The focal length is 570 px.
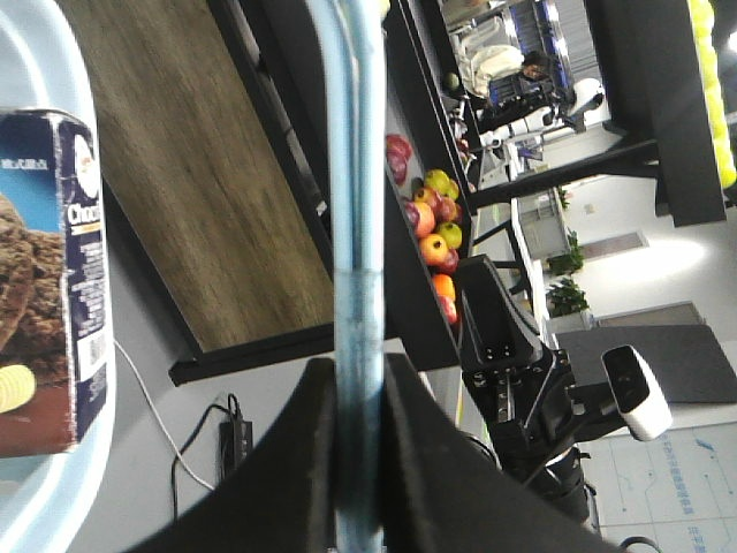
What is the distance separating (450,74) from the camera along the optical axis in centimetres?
223.8

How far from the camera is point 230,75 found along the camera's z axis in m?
1.065

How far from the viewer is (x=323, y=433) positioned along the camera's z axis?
86 mm

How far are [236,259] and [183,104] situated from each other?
346mm

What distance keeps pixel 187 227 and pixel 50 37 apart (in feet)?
3.546

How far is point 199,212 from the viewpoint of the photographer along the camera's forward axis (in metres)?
1.227

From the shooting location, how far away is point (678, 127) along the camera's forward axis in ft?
4.129

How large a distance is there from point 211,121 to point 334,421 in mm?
1100

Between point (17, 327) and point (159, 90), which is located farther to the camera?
point (159, 90)

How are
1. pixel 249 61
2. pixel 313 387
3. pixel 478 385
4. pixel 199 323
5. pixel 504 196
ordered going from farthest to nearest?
pixel 504 196
pixel 199 323
pixel 249 61
pixel 478 385
pixel 313 387

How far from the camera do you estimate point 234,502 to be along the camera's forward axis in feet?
0.219

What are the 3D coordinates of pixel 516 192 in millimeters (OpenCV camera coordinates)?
(486, -175, 1706)

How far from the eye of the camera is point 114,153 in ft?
3.963

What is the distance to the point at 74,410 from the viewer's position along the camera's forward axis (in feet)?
0.675

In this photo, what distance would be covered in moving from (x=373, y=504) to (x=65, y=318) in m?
0.143

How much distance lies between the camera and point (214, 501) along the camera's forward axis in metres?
0.067

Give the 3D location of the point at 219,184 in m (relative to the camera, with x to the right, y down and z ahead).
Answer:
(-0.280, -0.138, 1.183)

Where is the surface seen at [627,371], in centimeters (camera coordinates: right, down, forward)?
(19.1, 8.4, 40.0)

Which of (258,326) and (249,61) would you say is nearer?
(249,61)

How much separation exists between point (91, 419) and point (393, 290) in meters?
0.926

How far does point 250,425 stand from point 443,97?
51.11 inches

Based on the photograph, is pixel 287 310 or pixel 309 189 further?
pixel 287 310

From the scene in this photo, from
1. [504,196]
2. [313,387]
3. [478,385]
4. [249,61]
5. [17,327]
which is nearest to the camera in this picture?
[313,387]
